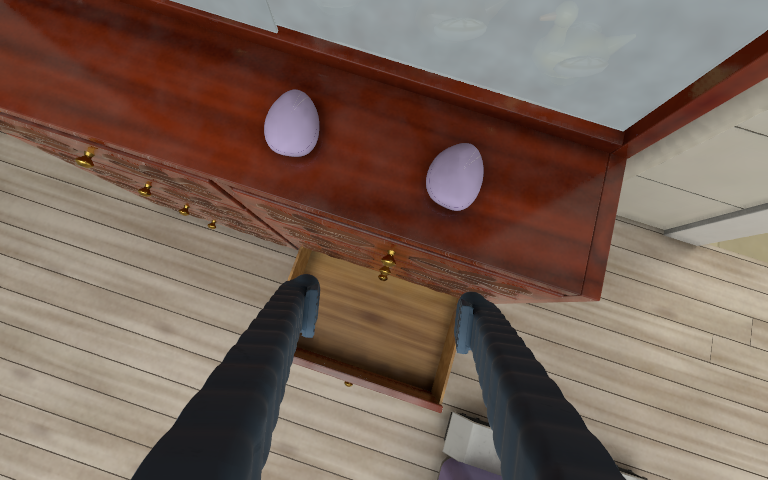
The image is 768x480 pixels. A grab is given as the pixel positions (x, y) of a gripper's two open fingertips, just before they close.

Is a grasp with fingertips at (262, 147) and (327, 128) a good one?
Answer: Yes

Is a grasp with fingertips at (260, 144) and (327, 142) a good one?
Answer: Yes

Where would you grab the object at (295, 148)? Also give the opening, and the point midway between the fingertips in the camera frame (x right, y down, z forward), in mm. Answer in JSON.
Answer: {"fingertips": [[260, 129], [328, 129]], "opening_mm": 88, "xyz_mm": [-117, -145, 443]}

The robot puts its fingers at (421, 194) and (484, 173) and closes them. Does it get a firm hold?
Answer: Yes

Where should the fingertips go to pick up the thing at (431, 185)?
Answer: [[423, 163], [483, 199]]

